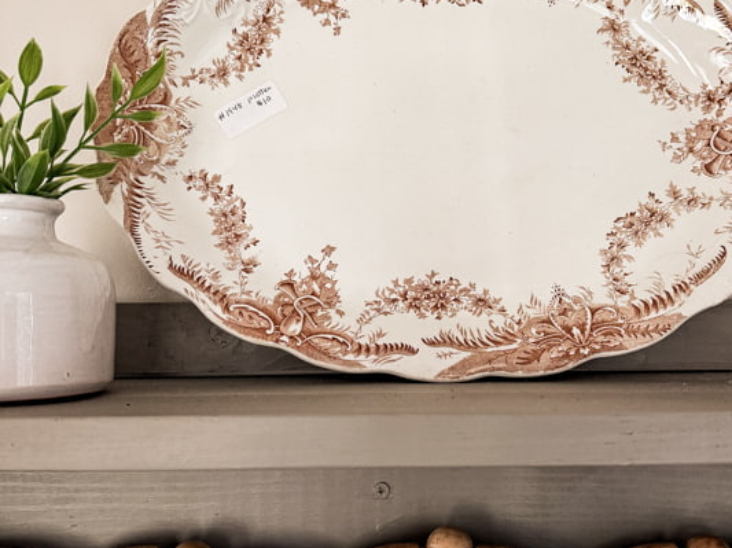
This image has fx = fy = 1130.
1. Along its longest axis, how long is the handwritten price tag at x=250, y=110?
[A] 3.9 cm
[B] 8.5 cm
A
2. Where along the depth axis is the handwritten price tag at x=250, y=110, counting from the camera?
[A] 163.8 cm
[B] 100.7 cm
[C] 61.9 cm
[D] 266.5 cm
C
